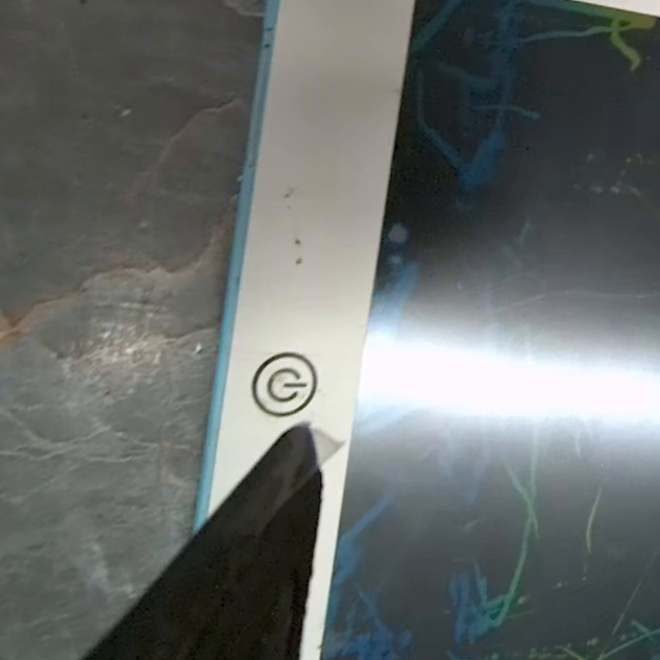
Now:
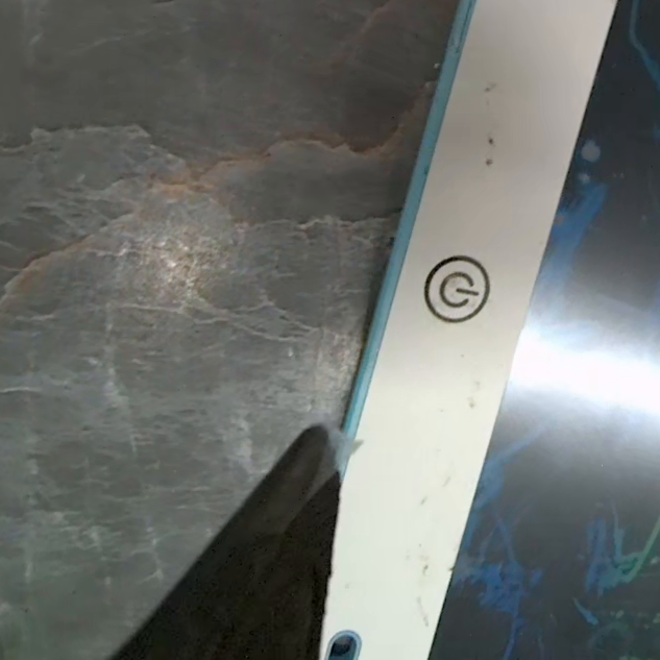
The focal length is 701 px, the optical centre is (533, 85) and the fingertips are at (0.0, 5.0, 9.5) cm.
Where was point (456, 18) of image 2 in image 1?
[249, 134]
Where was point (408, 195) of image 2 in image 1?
[225, 305]
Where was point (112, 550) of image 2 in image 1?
out of view
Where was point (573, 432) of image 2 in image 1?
[422, 495]
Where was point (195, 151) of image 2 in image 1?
[9, 299]
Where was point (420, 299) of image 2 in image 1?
[250, 400]
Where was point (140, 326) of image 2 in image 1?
out of view
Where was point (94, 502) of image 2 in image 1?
out of view
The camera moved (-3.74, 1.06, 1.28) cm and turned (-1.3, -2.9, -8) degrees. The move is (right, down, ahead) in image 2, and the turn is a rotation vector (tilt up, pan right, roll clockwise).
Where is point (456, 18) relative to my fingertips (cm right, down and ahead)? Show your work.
In image 1: (249, 134)
Lens distortion: small
With the camera's turn undone = (249, 134) rotated by (1.3, 2.9, 8) degrees = (287, 81)
Parallax in x = 287 − 456 = -169 px
Pixels from centre = 287 − 533 = -246 px
Depth = (focal length × move right − pixels from centre × move ahead) ÷ parallax = (701 × (-3.74) − (-246) × 1.28) ÷ (-169) = (-2621.74 − (-314.88)) ÷ (-169) = -2306.86 ÷ (-169) = 13.7 cm
Right of the camera = (x − centre x) × depth ÷ focal length = (456 − 533) × 13.7 ÷ 701 = -1.5 cm
Down from the camera = (y − centre y) × depth ÷ focal length = (18 − 85) × 13.7 ÷ 701 = -1.3 cm
From the fingertips = (right, down, depth) − fingertips = (-1.5, -1.3, 13.7) − (0.0, 5.0, 9.5) = (-1.5, -6.3, 4.2) cm
Would the fingertips close on that exact spot? no
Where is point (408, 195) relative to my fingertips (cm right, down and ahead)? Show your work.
In image 1: (225, 305)
Lens distortion: small
With the camera's turn undone = (225, 305) rotated by (1.3, 2.9, 8) degrees = (243, 242)
Parallax in x = 243 − 408 = -165 px
Pixels from centre = 243 − 533 = -290 px
Depth = (focal length × move right − pixels from centre × move ahead) ÷ parallax = (701 × (-3.74) − (-290) × 1.28) ÷ (-165) = (-2621.74 − (-371.2)) ÷ (-165) = -2250.54 ÷ (-165) = 13.6 cm
Right of the camera = (x − centre x) × depth ÷ focal length = (408 − 533) × 13.6 ÷ 701 = -2.4 cm
Down from the camera = (y − centre y) × depth ÷ focal length = (195 − 85) × 13.6 ÷ 701 = 2.1 cm
From the fingertips = (right, down, depth) − fingertips = (-2.4, 2.1, 13.6) − (0.0, 5.0, 9.5) = (-2.4, -2.9, 4.1) cm
Would the fingertips close on that exact spot? no
